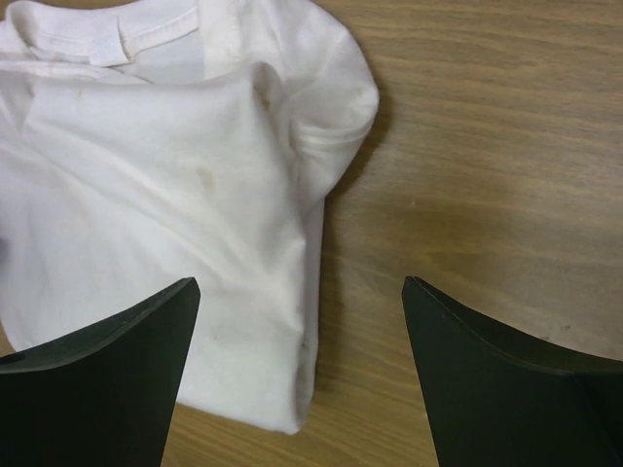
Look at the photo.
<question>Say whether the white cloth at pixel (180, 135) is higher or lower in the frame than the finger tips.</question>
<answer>In the frame, the white cloth at pixel (180, 135) appears higher than the finger tips.</answer>
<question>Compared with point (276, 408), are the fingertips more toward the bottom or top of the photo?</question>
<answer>The fingertips are nearer the top of the photo than point (276, 408).</answer>
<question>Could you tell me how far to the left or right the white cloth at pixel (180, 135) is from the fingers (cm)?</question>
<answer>5.7 cm left to line up with the white cloth at pixel (180, 135).</answer>
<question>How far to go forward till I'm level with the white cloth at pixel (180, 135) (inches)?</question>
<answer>The white cloth at pixel (180, 135): 2.8 in.</answer>
